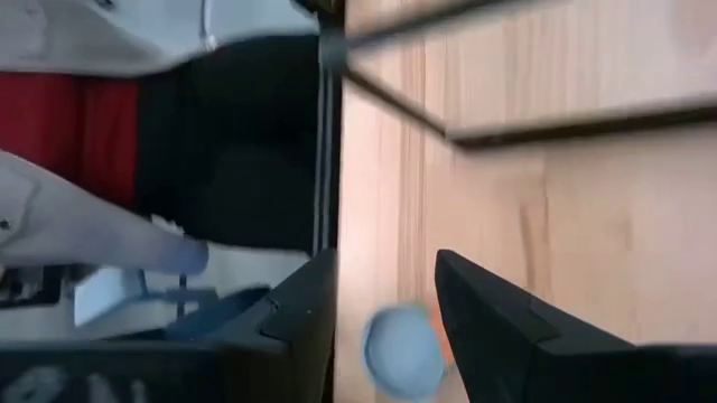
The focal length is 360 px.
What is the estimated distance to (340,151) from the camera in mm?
371

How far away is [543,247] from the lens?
0.252 m

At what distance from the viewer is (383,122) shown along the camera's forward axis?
342mm

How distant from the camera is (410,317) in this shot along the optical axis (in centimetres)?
24.1

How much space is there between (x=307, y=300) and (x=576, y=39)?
0.229 m

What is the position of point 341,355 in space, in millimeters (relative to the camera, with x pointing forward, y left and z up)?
(342, 17, -146)

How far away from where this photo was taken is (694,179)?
21.0cm

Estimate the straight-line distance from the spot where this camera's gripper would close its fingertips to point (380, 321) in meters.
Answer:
0.158

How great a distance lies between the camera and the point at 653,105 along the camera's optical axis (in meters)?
0.191

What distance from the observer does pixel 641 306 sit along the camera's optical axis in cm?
21.8

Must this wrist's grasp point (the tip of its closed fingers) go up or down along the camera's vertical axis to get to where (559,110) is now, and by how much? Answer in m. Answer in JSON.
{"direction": "up", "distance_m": 0.073}

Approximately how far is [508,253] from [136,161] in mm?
725

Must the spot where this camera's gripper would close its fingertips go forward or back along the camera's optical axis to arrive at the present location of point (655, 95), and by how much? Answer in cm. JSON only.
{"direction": "forward", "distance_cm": 7.8}

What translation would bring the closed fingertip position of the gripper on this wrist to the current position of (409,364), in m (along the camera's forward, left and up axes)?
(0.128, -0.023, -0.089)

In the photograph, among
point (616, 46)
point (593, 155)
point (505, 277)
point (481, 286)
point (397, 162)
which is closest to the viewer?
point (481, 286)

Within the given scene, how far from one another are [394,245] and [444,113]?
0.124 meters

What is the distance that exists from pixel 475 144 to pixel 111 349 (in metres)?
0.260

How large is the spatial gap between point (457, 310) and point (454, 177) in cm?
22.2

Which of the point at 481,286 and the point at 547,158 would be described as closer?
the point at 481,286

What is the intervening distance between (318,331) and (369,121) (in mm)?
302

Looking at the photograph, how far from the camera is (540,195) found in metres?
0.256

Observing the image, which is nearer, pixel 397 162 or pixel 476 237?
pixel 476 237

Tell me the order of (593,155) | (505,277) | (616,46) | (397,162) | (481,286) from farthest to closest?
(397,162) > (505,277) > (593,155) > (616,46) > (481,286)

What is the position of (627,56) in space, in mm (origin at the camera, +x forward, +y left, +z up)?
(195, -147, 79)

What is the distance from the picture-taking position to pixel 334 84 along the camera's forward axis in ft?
1.260

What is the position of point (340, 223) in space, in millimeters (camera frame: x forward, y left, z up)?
(361, 19, -22)

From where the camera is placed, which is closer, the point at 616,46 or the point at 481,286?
the point at 481,286
